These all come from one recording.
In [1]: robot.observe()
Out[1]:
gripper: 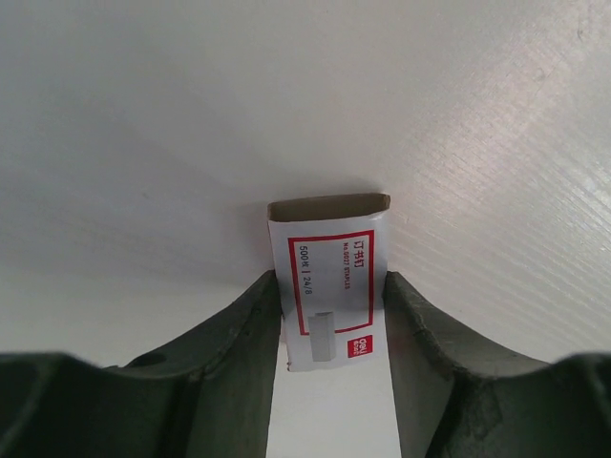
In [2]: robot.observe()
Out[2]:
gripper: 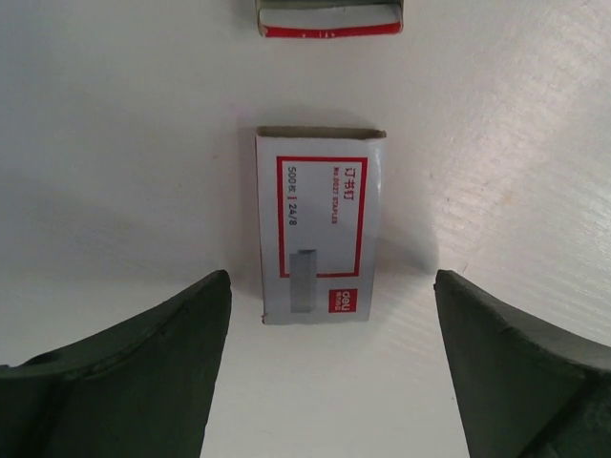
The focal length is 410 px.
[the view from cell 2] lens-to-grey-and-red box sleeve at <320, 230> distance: 13.1 centimetres
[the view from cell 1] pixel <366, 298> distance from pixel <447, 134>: 6.2 centimetres
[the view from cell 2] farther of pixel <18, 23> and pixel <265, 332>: pixel <265, 332>
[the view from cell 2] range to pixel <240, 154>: 13.4 centimetres
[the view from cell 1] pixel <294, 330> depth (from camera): 15.1 centimetres
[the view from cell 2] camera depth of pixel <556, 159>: 13.1 centimetres
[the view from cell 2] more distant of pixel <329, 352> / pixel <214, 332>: pixel <329, 352>
